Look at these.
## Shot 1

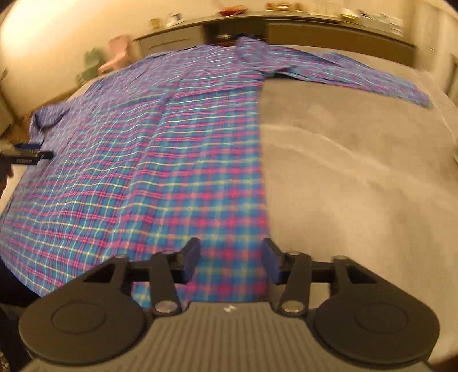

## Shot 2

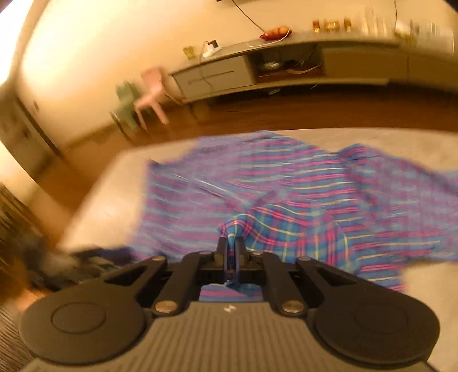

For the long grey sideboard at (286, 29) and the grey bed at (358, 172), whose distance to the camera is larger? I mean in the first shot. My answer is the long grey sideboard.
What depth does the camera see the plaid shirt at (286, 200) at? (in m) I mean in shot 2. Approximately 0.276 m.
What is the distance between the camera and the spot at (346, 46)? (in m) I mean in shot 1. 1.070 m or so.
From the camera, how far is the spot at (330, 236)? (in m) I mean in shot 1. 0.159 m, roughly.
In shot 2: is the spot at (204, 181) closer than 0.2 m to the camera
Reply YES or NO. NO
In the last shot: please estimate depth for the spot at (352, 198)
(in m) The spot at (352, 198) sits about 0.237 m away.
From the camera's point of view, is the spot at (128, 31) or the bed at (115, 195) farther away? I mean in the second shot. The more distant is the spot at (128, 31).
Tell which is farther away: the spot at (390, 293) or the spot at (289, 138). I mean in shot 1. Looks like the spot at (289, 138).
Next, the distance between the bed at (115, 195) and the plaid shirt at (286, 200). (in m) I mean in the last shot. About 0.406 m, straight-line.
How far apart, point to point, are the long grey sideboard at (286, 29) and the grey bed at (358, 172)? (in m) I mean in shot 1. Approximately 1.456 m.
